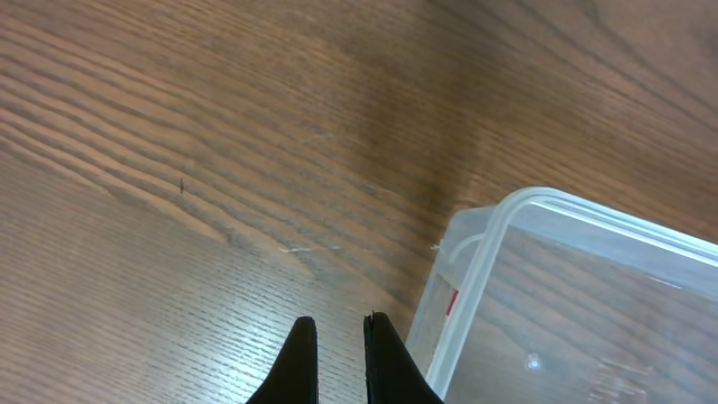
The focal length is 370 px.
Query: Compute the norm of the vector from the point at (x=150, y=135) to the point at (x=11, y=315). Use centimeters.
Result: 14.2 cm
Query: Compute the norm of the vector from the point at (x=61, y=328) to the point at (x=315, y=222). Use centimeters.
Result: 17.4 cm
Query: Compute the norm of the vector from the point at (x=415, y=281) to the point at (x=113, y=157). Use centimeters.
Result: 20.9 cm
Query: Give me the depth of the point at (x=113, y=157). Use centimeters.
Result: 23.0 cm
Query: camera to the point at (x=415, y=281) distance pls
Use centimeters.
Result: 23.9 cm
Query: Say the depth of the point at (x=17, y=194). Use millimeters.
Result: 227 mm
